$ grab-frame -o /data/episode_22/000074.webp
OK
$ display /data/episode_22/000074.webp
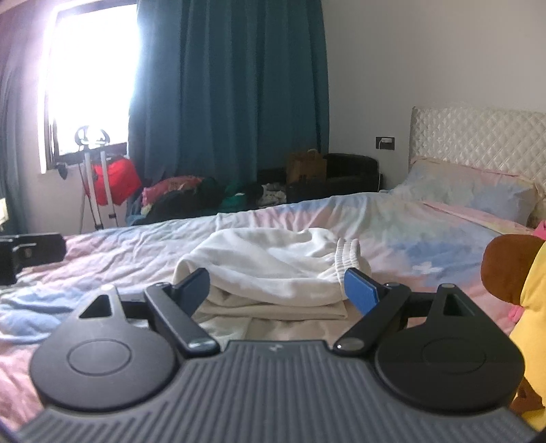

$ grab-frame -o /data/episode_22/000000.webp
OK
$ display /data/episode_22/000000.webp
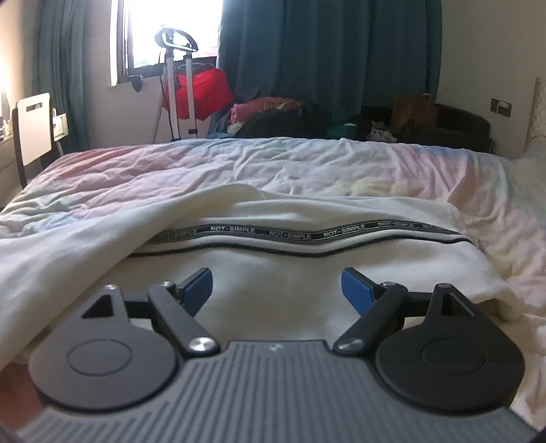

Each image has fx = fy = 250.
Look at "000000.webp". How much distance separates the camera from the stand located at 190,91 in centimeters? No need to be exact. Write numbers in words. one hundred thirteen centimetres
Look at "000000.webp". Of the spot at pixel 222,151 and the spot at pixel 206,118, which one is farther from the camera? the spot at pixel 206,118
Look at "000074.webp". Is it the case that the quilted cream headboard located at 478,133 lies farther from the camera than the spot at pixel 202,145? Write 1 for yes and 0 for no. 0
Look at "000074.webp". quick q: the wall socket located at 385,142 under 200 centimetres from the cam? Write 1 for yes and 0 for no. 1
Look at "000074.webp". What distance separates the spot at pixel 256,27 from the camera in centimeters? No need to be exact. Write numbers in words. one hundred fifty-eight centimetres
